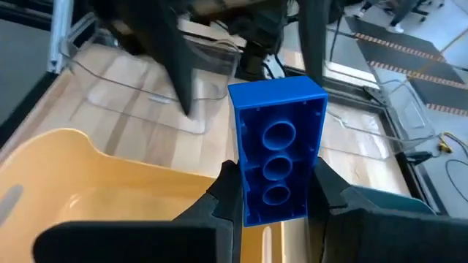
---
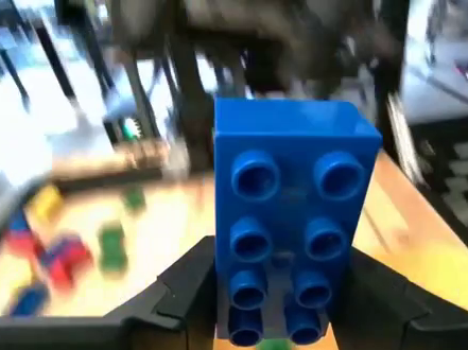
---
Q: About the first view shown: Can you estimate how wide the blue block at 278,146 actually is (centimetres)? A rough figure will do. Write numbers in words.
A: three centimetres
